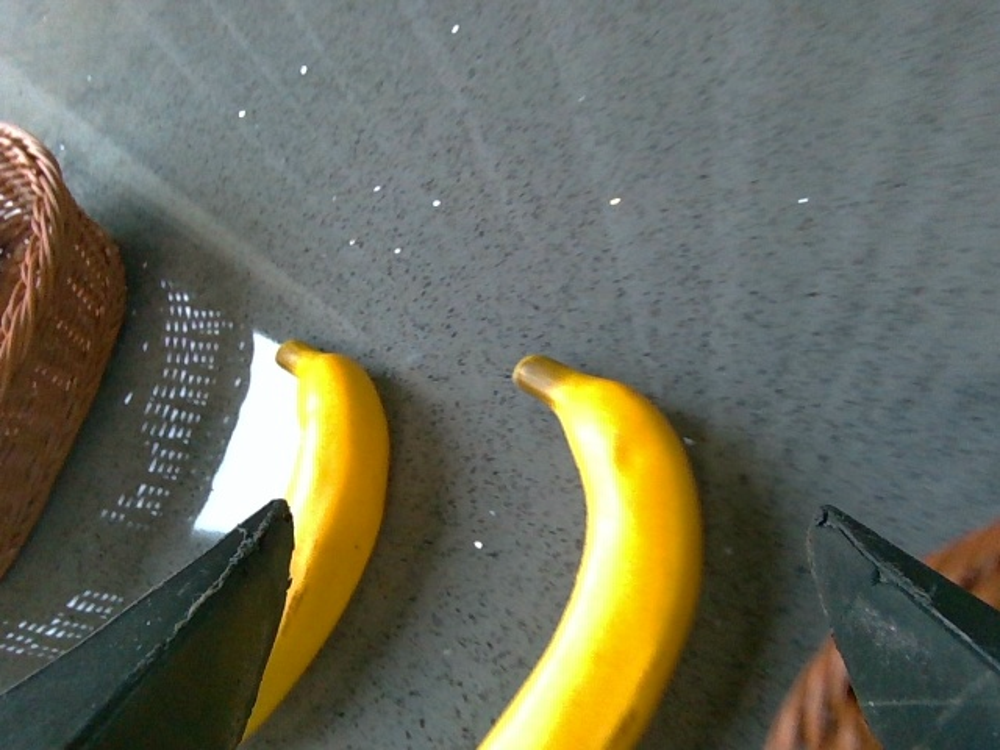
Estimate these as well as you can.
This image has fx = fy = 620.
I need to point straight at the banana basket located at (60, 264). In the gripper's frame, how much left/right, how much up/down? left 9.3 in / down 1.5 in
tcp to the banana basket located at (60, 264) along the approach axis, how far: about 9.1 in
